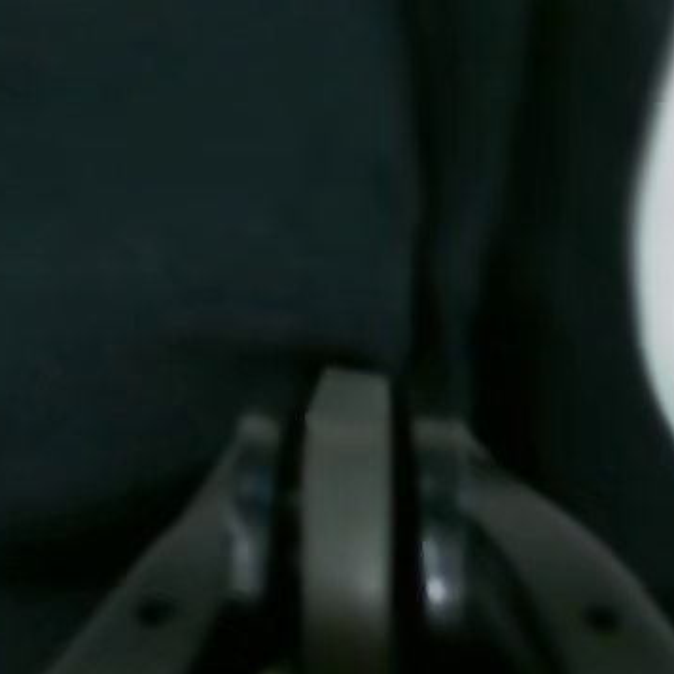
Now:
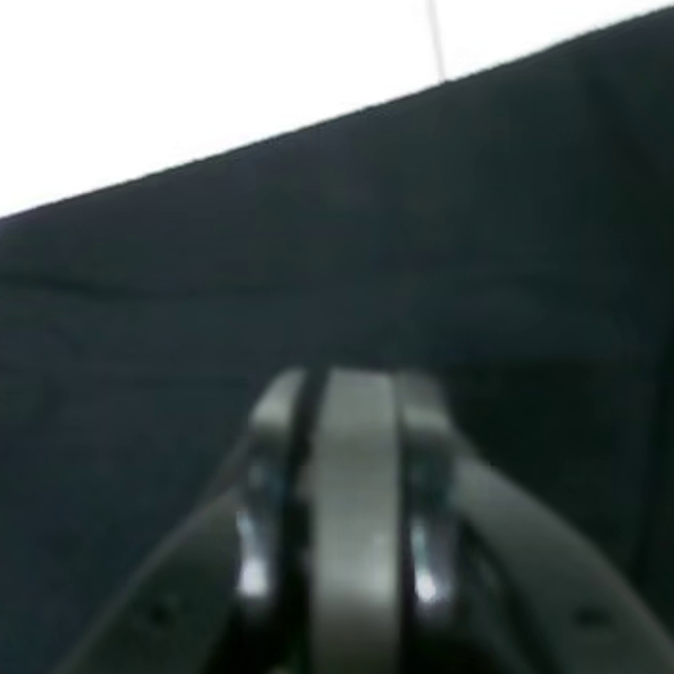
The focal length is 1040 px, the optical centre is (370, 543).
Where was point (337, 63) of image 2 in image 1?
out of view
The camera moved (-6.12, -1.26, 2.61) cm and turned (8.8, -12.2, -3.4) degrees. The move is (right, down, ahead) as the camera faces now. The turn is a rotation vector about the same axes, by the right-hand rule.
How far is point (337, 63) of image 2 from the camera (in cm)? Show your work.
Same point in image 1: out of view, so can't triangulate
Depth by eye ~ 21.3 cm
